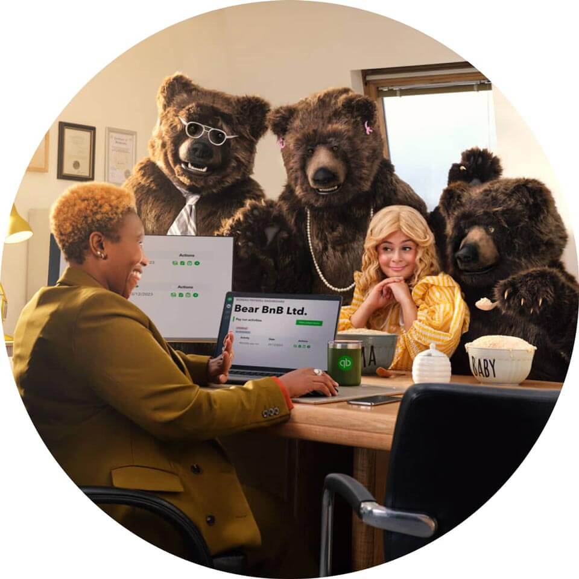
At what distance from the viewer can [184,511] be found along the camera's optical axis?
1428mm

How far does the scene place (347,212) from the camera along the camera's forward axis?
2.30m

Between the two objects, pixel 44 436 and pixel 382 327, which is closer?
pixel 44 436

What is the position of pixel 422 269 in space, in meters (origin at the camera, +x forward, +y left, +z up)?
(2.18, -0.38, 0.06)

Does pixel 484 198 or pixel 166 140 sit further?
pixel 166 140

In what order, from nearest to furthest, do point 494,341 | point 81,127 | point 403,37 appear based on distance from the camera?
point 494,341 < point 403,37 < point 81,127

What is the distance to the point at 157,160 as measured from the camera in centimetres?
257

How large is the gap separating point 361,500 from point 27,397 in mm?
708

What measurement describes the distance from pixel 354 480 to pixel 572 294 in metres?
0.96

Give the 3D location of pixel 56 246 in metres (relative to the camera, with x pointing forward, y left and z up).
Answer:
(2.33, 0.71, 0.13)

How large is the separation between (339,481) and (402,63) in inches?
53.8

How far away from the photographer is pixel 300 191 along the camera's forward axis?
93.1 inches

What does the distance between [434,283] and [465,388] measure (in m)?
1.12

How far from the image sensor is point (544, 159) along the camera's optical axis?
1988 millimetres

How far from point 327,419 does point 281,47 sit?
1.39 metres

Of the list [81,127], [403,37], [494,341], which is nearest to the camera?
[494,341]

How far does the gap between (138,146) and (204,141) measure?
26 centimetres

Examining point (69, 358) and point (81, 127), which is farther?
point (81, 127)

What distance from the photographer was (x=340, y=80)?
2.30 meters

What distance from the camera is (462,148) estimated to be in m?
2.12

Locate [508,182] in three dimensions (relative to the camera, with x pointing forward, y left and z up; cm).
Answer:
(204, -58, 29)

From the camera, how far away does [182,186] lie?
2521mm

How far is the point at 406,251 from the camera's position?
2205mm
